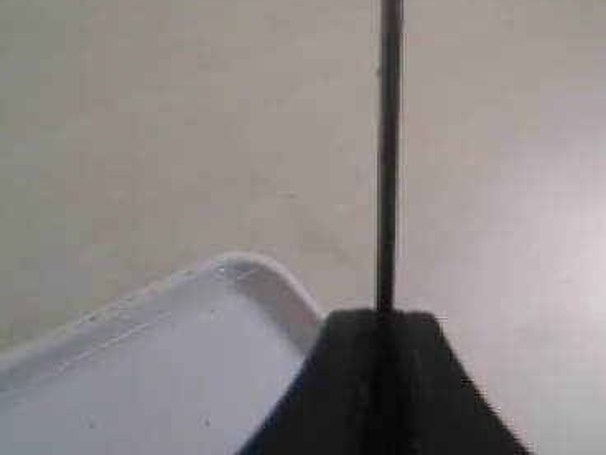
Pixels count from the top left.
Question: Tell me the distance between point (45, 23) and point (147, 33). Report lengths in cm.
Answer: 5.9

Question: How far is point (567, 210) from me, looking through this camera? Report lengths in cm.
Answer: 52.5

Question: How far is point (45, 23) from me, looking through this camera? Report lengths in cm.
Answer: 49.2

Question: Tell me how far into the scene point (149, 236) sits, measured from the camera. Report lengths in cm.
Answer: 41.0

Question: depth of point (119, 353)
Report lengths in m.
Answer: 0.363

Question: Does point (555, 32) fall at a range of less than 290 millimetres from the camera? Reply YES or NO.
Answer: NO

